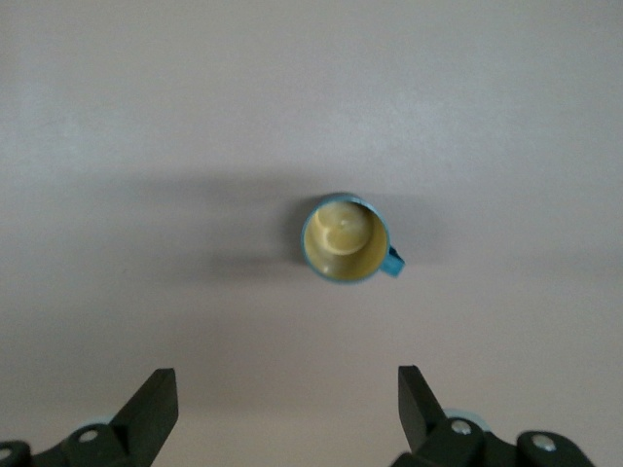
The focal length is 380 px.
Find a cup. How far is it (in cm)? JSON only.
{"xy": [347, 247], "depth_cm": 45.0}
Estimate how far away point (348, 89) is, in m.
0.42
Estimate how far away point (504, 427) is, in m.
0.49
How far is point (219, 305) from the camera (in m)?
0.47
